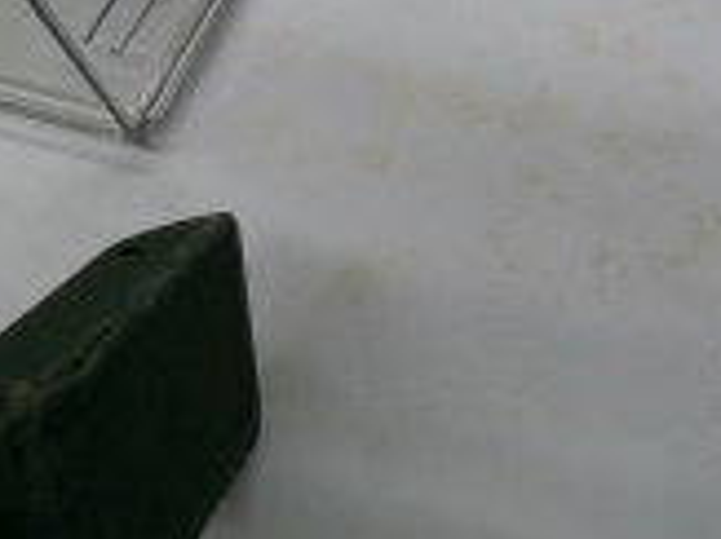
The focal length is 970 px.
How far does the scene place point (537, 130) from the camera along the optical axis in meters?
0.113

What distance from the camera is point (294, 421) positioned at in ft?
0.345

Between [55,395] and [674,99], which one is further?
[674,99]

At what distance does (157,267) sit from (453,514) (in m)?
0.039

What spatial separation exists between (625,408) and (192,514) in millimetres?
44

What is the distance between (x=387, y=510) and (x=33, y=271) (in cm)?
5.0

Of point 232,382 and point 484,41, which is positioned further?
point 484,41

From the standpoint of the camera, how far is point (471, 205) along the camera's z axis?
11.1cm

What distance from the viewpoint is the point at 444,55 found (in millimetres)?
120

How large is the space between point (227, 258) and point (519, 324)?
1.30 inches

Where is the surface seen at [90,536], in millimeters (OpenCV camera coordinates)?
(-17, 17, 69)

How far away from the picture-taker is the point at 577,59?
116 mm

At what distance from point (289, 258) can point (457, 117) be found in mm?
26

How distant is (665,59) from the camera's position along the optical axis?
0.374ft

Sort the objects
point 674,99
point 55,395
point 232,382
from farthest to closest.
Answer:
point 674,99 → point 232,382 → point 55,395

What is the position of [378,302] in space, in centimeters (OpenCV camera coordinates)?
(0.2, 0.4, 10.9)

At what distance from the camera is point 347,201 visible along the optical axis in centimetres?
11.5

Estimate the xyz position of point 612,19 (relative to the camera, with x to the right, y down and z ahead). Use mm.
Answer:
(32, -32, 118)

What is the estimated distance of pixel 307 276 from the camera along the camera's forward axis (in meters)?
0.112

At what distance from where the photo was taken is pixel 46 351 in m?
0.071

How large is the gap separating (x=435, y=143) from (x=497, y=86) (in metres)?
0.011

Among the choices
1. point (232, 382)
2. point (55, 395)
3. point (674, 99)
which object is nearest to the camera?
point (55, 395)
